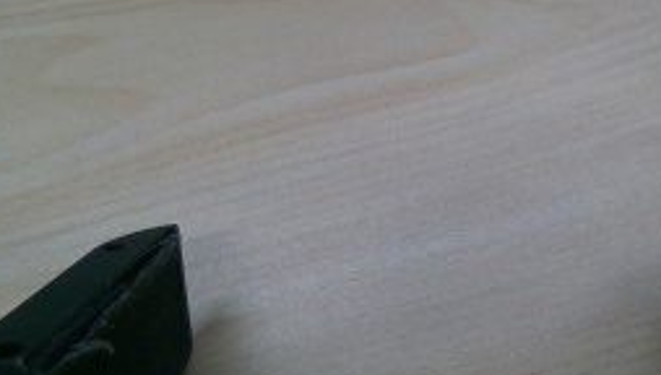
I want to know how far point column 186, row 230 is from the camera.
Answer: ~11.7 centimetres
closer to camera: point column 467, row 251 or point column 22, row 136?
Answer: point column 467, row 251
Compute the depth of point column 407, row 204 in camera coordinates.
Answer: ~11.5 centimetres
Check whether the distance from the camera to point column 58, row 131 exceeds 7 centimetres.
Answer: yes
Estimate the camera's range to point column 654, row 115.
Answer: ~11.8 centimetres
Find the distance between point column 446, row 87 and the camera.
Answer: ~12.8 centimetres
